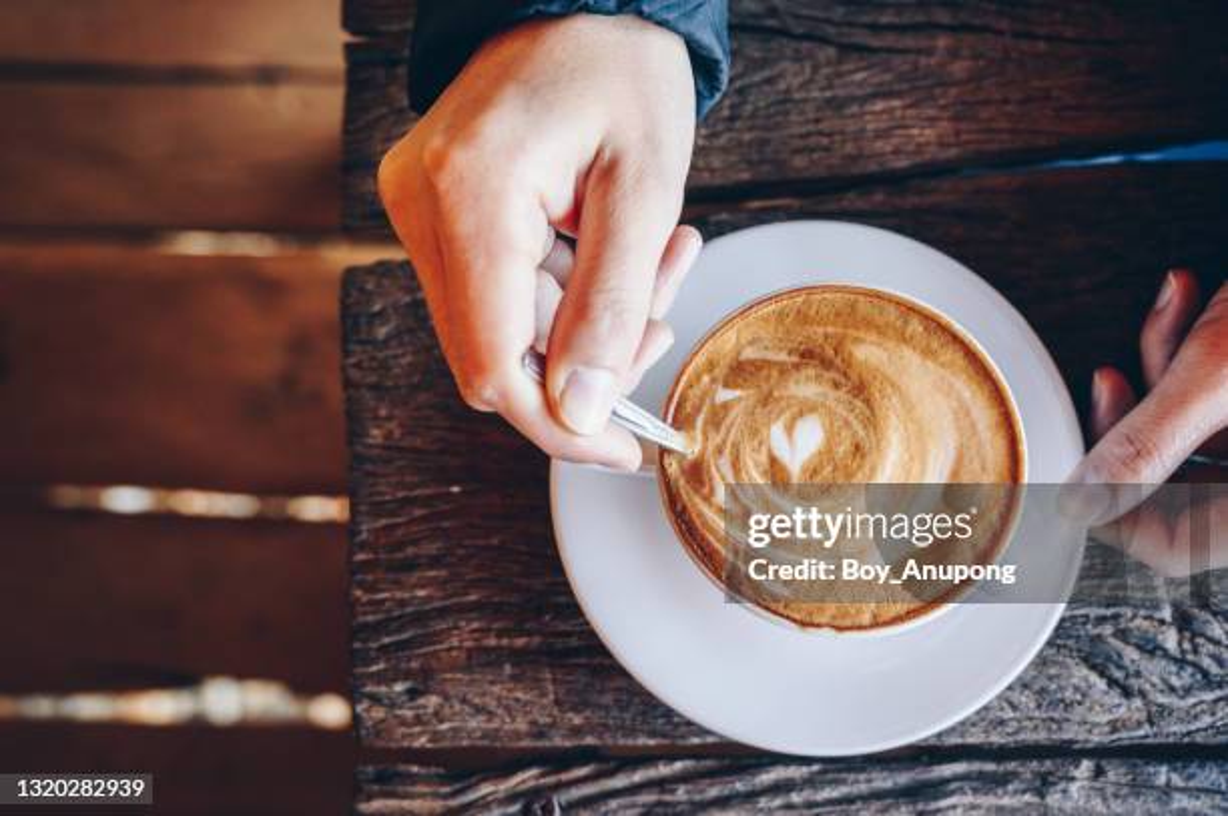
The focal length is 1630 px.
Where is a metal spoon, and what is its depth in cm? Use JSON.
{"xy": [623, 414], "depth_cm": 43.8}
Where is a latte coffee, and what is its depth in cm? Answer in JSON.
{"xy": [839, 434], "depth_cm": 46.0}
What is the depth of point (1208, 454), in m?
0.475
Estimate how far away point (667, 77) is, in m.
0.434
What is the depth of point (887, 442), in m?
0.459
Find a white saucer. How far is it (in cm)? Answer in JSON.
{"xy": [751, 646], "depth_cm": 46.1}
